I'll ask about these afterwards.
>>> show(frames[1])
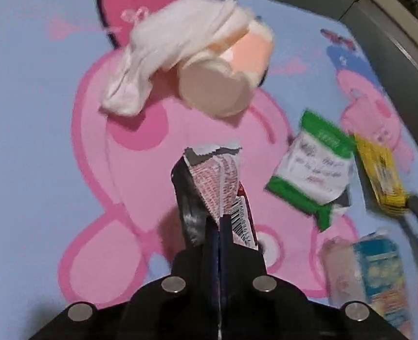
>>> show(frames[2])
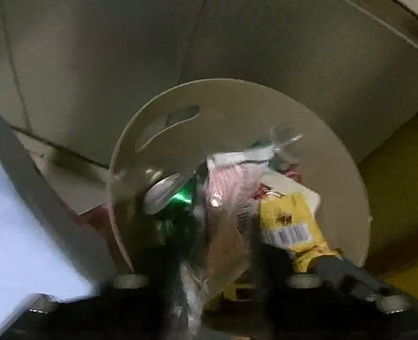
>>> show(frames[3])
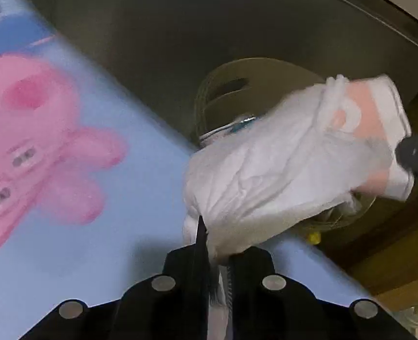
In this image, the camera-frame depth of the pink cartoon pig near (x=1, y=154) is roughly 16.2 cm.
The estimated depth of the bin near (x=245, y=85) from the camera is 34.9 cm.
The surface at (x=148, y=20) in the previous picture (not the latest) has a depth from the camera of 37.7 cm.
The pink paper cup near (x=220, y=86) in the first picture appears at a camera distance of 19.8 cm.
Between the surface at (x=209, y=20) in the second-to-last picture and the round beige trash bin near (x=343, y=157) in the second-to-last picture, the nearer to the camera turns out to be the round beige trash bin near (x=343, y=157) in the second-to-last picture.
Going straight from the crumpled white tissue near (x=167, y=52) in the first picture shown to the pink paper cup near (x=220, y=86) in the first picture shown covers 4.4 cm.
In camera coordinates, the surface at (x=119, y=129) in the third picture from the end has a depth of 18.3 cm.
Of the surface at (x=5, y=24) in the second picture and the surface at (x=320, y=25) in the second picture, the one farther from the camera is the surface at (x=5, y=24) in the second picture.
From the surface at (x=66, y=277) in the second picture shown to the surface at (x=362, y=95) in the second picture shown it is 43.4 cm.
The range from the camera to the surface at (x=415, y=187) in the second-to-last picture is 38.7 cm.
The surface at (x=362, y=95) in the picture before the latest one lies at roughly 39.6 cm from the camera.
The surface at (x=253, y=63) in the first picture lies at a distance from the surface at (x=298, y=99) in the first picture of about 10.3 cm.
